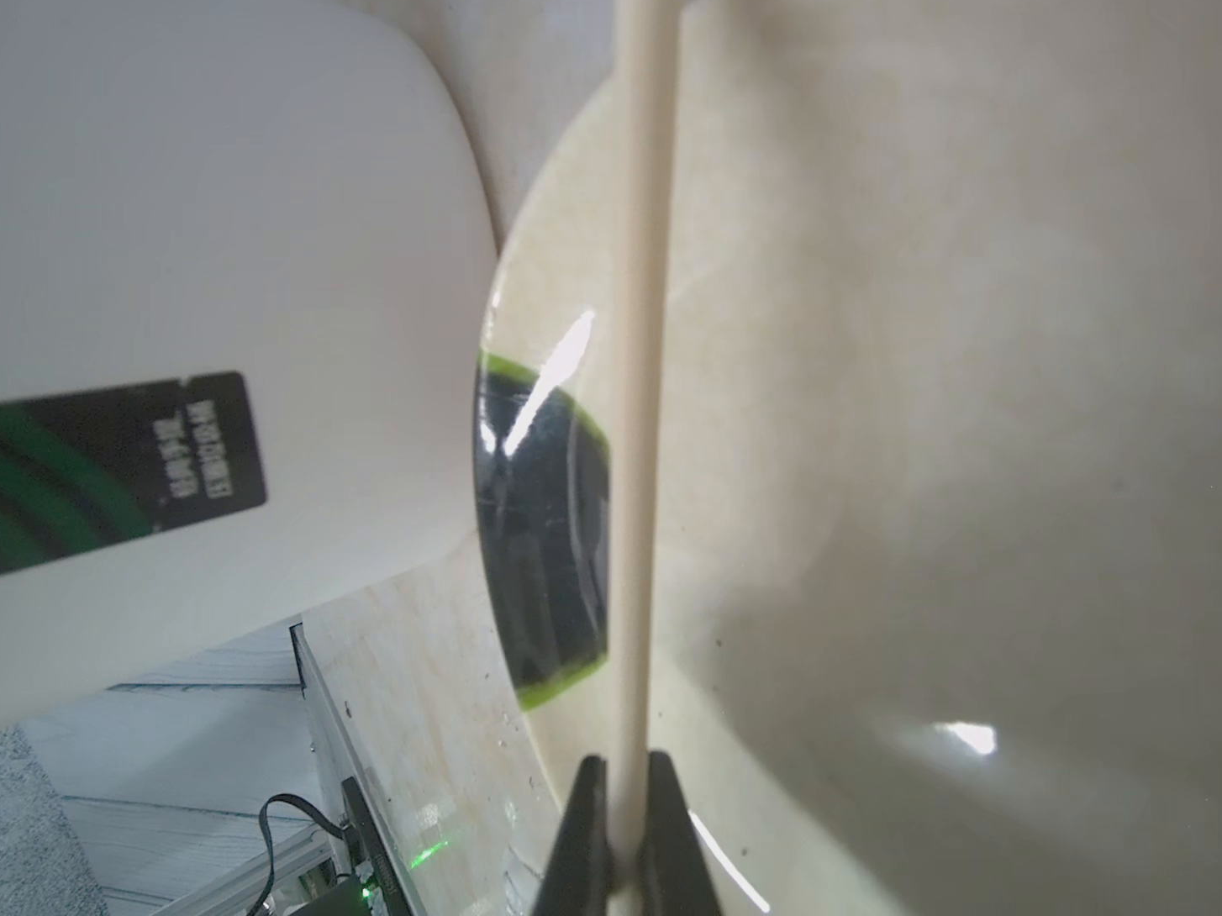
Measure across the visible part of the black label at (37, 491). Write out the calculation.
Physical size ≈ 2.4 cm
Opposite edges: (21, 401), (50, 561)
Size in pixels = √((50 − 21)² + (561 − 401)²) = 163 px
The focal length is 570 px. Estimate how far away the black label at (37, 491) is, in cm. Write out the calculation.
Distance from the camera = focal length × physical size ÷ size in pixels = 570 × 2.4 ÷ 163 = 8.4 cm
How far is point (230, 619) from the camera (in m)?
0.115
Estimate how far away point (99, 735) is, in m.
0.514
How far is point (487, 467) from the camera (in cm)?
11.7
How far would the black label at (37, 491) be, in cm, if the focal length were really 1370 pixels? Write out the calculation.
Distance from the camera = focal length × physical size ÷ size in pixels = 1370 × 2.4 ÷ 163 = 20.2 cm
